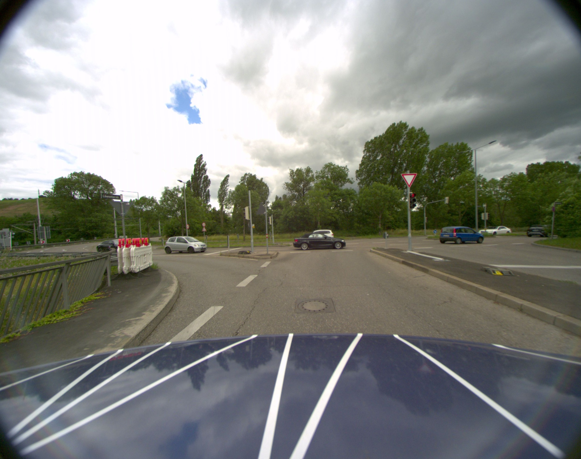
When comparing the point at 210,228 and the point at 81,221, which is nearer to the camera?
the point at 210,228

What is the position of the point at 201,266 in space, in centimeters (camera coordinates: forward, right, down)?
(1064, -471, 182)

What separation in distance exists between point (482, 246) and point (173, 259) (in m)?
22.4

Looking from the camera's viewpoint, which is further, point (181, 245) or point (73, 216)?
point (73, 216)

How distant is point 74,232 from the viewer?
7146 cm

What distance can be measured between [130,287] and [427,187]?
66.1m

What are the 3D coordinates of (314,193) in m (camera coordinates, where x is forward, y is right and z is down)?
(30.99, 3.52, -5.76)

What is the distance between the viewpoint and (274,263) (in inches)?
420

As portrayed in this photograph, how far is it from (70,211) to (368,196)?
312 feet

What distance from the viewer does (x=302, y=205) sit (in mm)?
40367

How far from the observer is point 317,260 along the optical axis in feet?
33.9

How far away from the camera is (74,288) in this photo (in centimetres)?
441

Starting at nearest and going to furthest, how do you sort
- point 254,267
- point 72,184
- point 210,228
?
point 254,267, point 210,228, point 72,184

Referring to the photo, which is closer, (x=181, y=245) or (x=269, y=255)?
(x=269, y=255)

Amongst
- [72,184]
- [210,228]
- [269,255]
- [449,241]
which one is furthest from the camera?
[72,184]

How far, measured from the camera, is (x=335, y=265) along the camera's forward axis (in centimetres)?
864

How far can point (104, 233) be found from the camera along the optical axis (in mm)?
75402

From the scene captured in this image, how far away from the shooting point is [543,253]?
1099 centimetres

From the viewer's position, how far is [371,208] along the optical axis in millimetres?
37984

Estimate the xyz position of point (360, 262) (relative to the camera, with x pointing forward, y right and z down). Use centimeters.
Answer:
(922, 311, 139)

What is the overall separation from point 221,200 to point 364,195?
38.2 metres

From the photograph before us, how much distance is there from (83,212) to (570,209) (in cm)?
11224

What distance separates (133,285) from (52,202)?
3742 inches
